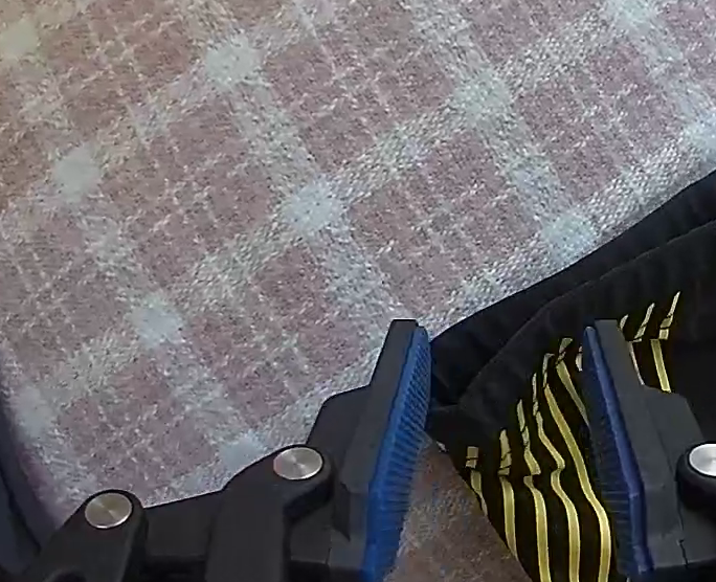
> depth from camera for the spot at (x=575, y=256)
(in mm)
176 mm
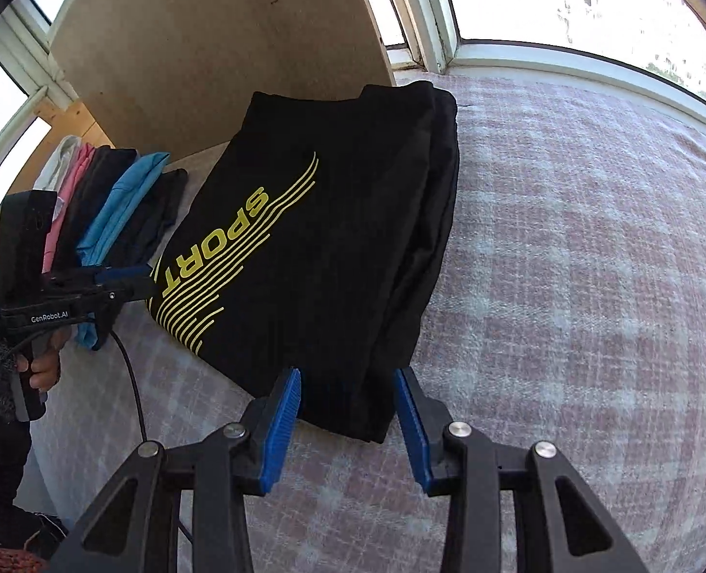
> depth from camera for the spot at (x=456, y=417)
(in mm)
133 mm
